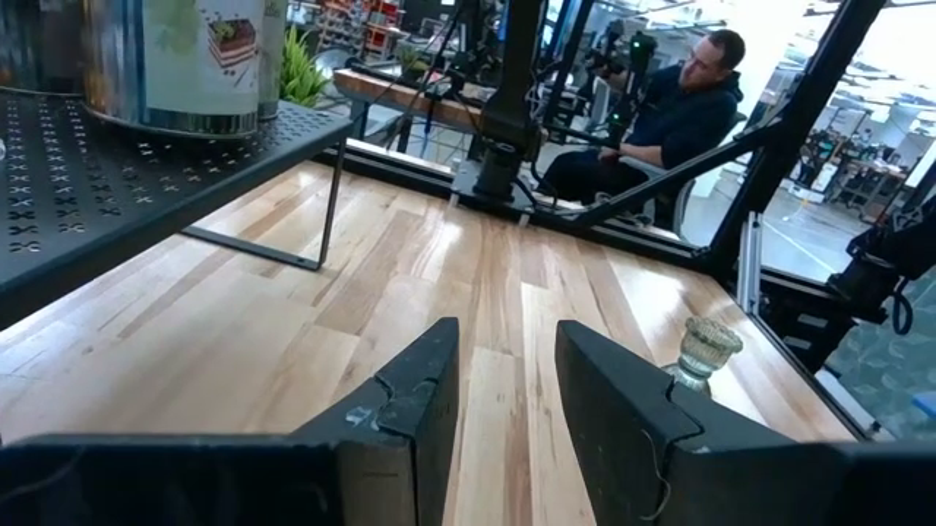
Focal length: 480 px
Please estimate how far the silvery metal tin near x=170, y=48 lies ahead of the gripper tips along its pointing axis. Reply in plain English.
Approx. 15.7 cm.
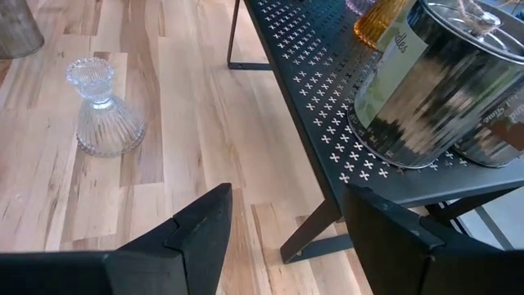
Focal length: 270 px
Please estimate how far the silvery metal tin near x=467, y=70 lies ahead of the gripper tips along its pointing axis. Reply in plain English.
Approx. 4.4 cm.
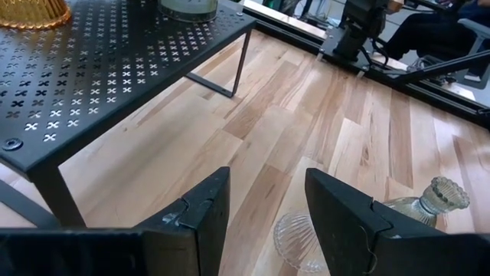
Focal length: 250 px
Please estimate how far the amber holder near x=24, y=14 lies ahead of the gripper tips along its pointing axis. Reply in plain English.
Approx. 15.1 cm.
